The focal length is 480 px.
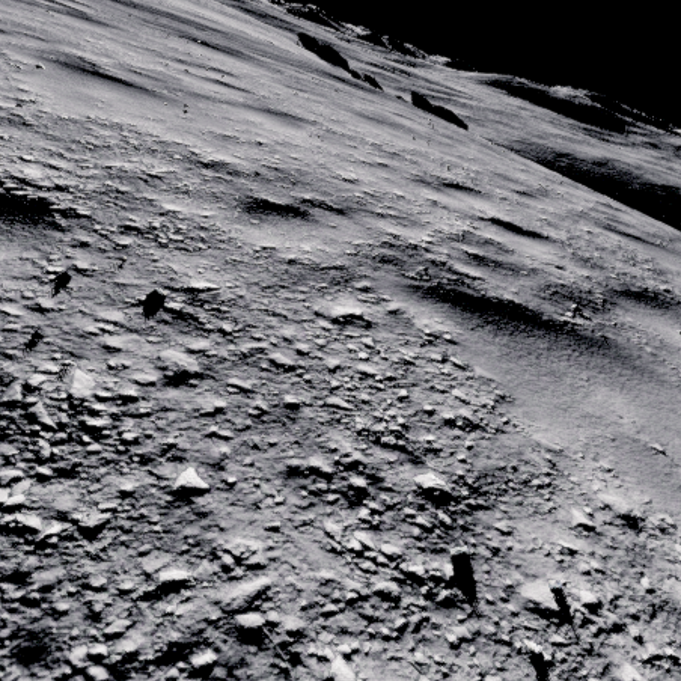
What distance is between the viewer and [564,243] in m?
4.13

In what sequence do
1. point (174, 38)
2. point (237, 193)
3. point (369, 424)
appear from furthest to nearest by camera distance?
point (174, 38) > point (237, 193) > point (369, 424)

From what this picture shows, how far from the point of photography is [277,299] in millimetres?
1914

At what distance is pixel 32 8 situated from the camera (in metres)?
6.40

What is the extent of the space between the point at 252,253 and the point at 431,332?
0.87 metres

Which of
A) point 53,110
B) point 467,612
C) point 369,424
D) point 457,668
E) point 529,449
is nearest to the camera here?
point 457,668

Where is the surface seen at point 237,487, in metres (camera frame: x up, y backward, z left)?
(-0.34, -1.16, 0.24)

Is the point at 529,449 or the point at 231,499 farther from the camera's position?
the point at 529,449

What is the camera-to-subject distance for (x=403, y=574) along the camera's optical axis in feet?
3.56

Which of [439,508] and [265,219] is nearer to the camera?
[439,508]

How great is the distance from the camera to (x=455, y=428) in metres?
1.55

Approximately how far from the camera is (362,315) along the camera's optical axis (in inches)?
78.5

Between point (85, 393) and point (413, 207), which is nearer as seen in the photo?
point (85, 393)

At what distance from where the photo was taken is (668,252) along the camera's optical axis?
5.29 meters

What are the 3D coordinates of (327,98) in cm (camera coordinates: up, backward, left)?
(398, -769, 19)

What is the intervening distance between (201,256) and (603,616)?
5.87 ft

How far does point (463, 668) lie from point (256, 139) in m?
3.94

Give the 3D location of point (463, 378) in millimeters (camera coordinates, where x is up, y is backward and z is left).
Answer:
(-140, -1808, -468)

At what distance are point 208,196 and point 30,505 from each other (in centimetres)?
195

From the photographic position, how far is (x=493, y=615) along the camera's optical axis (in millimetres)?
1064

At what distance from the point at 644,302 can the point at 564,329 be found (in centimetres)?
133

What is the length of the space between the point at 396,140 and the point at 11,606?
20.7 feet

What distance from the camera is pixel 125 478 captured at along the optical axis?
1.10 metres
